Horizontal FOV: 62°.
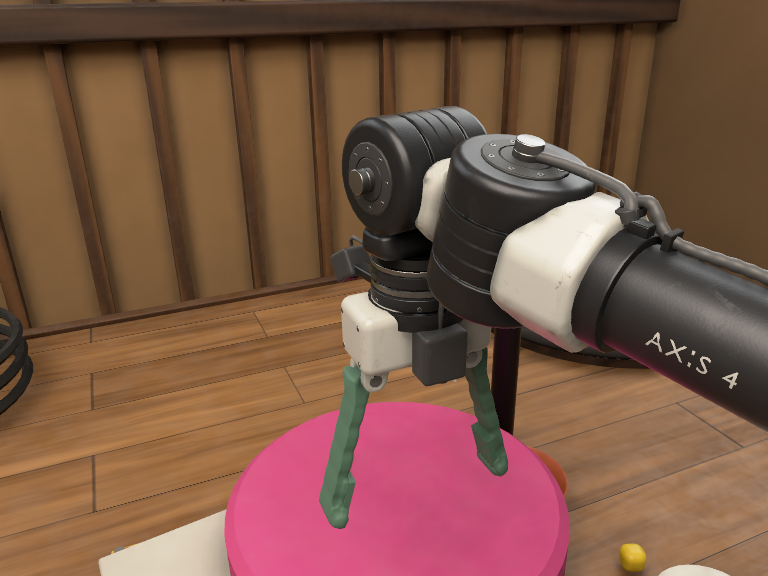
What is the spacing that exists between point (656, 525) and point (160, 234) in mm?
1382

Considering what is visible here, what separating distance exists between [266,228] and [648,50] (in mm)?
1400

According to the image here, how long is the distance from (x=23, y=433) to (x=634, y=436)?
964mm

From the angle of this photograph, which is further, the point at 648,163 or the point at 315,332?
the point at 648,163

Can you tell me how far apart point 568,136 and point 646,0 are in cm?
45.5

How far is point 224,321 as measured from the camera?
137.3 cm

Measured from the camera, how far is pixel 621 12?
6.366 feet

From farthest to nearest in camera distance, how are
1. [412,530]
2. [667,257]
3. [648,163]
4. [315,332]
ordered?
1. [648,163]
2. [315,332]
3. [412,530]
4. [667,257]

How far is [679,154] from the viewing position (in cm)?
211.7

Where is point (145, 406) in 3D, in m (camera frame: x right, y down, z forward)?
(-0.405, 0.201, 1.085)

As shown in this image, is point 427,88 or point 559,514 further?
point 427,88

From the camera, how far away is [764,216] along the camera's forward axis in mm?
1875

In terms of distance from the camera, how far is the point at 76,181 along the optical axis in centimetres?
155.2

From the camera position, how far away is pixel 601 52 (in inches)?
81.09

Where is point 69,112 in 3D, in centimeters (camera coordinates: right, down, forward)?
(-73.4, -41.0, 149.2)

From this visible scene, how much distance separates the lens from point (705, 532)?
0.808 m

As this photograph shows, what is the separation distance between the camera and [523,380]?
3.737ft

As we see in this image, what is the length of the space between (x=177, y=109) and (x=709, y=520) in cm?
144.5

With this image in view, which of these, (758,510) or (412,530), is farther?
(758,510)

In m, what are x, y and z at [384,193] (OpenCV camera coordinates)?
(0.000, -0.056, 0.377)

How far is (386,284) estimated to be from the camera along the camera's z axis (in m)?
0.413

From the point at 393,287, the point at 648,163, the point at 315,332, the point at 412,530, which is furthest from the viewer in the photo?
the point at 648,163

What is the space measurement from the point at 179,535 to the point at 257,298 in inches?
30.31
